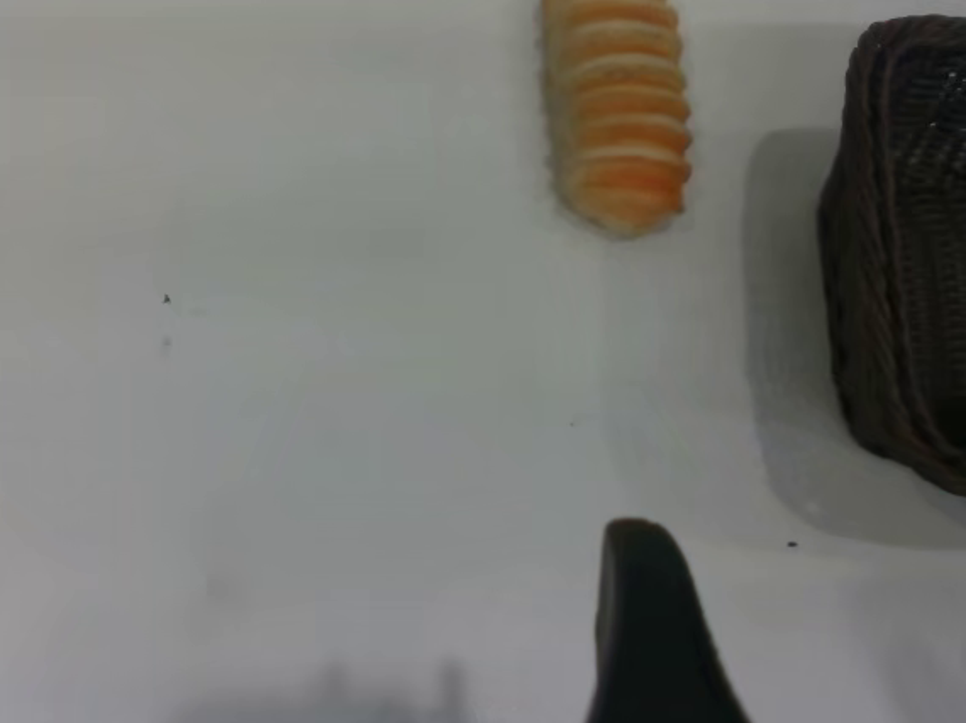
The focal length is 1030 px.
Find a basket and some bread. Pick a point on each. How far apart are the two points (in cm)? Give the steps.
Basket: pixel (892, 209), depth ~ 40.2 cm
Bread: pixel (614, 78), depth ~ 47.5 cm
Offset in the image plane ~ 11.7 cm
Depth offset = 47.5 - 40.2 = 7.3 cm
Straight-line distance = sqrt(offset in the image plane**2 + depth offset**2) = sqrt(11.7**2 + 7.3**2) = 13.8 cm
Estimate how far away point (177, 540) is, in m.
0.445
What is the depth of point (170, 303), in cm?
47.4
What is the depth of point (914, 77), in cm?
44.2
